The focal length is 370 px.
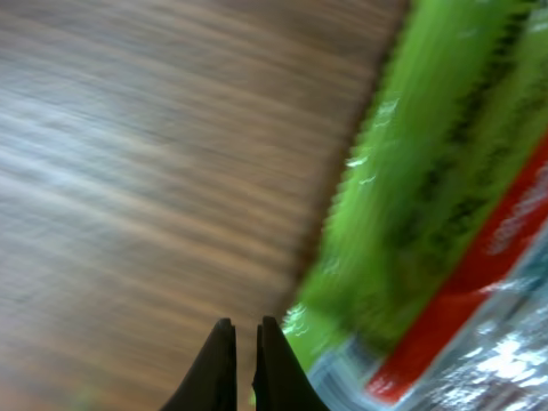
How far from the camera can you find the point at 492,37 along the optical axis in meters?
0.071

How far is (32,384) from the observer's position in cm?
14.9

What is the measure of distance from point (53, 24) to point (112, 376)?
12.7 cm

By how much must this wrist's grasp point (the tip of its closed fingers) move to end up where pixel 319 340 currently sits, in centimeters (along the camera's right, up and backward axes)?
(2.1, -0.6, -1.4)

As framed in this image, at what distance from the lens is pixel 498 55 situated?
0.237ft

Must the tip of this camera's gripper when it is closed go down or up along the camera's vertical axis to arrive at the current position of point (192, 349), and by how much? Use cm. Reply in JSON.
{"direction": "down", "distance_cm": 1.8}

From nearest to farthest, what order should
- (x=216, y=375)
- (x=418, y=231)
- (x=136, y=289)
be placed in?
(x=216, y=375) → (x=418, y=231) → (x=136, y=289)

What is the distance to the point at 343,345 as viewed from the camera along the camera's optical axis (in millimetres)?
108

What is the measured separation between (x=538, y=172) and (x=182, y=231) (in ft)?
0.281

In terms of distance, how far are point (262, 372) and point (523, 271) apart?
0.227ft

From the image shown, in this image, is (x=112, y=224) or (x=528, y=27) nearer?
(x=528, y=27)

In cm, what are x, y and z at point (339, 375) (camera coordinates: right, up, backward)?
(1.9, -5.1, -11.2)

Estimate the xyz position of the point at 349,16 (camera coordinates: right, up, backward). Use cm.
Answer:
(1.5, 3.7, -7.4)

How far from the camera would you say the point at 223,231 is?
10.2 centimetres

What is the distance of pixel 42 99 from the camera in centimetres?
8.4

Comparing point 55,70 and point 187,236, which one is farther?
point 187,236

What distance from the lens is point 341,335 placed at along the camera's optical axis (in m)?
0.107

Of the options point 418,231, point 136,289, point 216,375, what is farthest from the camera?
point 136,289

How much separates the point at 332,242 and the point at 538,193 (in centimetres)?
4.6

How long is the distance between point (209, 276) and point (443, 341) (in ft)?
0.225

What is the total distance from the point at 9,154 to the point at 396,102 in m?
0.095

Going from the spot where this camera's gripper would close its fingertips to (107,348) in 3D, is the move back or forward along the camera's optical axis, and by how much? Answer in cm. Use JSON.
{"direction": "forward", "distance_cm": 3.8}

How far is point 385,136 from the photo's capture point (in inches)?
3.23

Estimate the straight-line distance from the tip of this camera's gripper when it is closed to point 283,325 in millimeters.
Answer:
28

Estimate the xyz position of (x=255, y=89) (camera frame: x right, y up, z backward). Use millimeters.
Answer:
(-4, 26, -82)

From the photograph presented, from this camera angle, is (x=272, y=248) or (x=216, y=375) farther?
(x=272, y=248)

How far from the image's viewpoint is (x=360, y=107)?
8.3 centimetres
